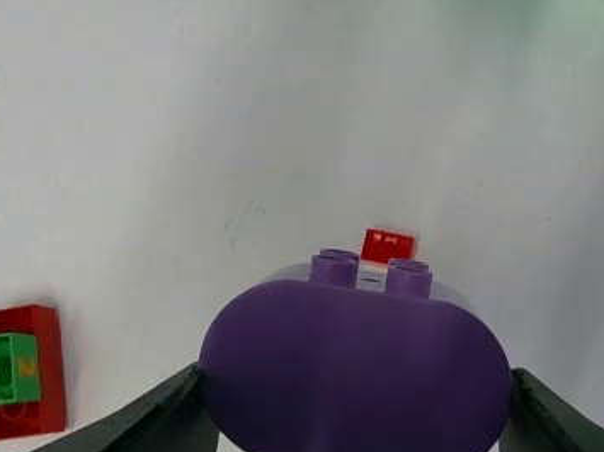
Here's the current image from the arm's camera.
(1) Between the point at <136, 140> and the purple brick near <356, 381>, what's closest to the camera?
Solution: The purple brick near <356, 381> sits closer.
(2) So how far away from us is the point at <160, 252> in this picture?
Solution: Looks like 14in.
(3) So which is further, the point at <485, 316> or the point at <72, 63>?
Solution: That's the point at <72, 63>.
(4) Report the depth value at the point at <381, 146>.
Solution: 14in from the camera.
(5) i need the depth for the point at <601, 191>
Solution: Estimated at 13in.
